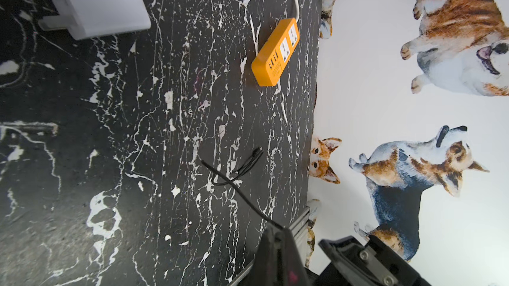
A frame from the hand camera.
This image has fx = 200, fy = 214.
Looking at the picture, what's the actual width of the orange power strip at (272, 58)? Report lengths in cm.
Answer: approximately 5.6 centimeters
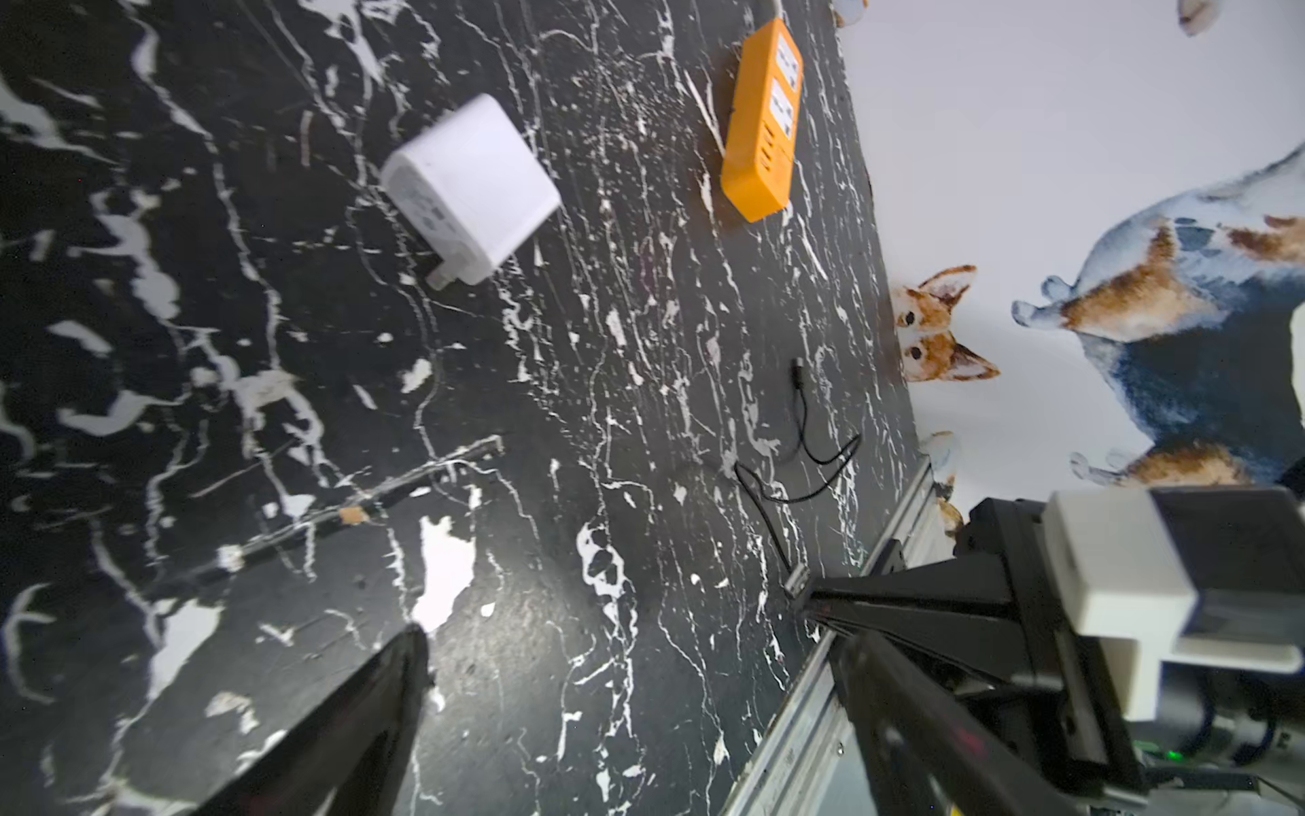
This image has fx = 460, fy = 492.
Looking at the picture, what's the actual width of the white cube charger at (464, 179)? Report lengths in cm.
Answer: approximately 5.6 centimeters
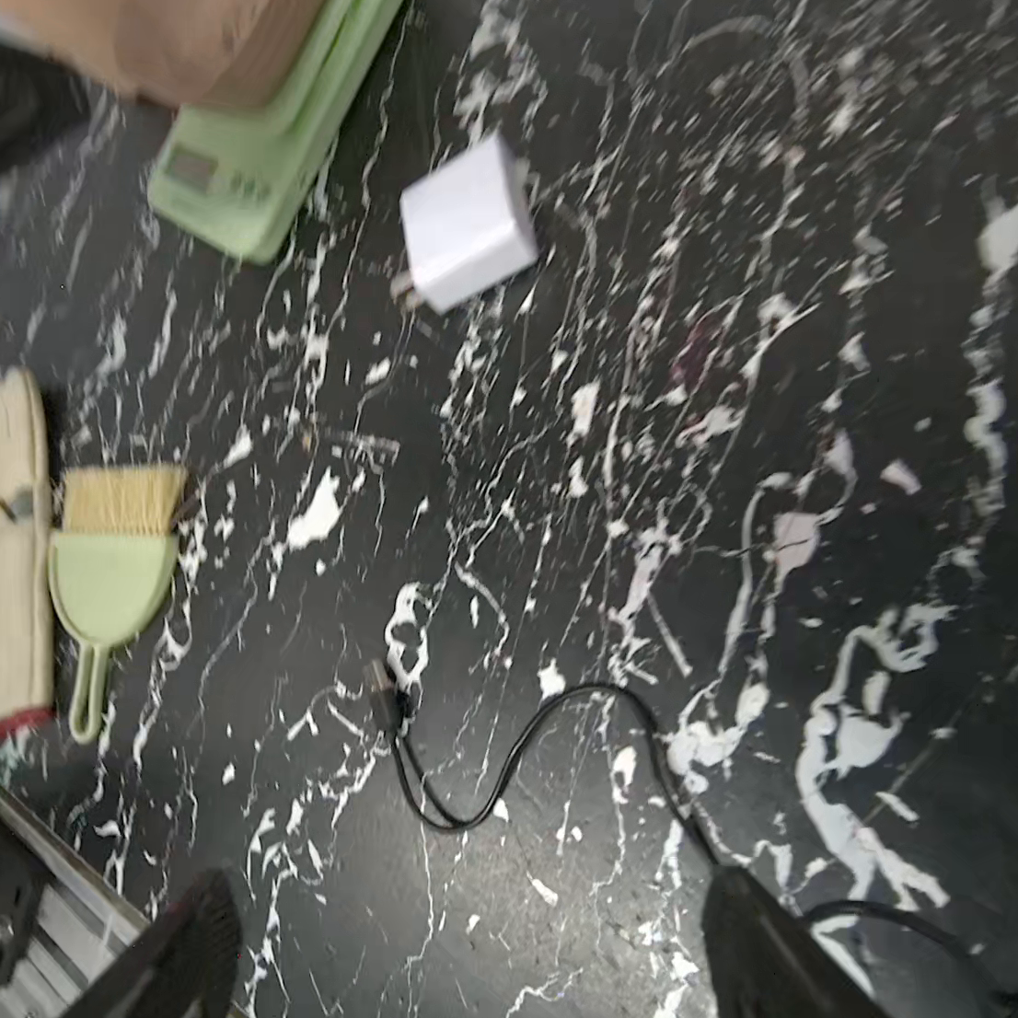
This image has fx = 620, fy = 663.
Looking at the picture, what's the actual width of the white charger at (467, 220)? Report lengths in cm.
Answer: approximately 5.7 centimeters
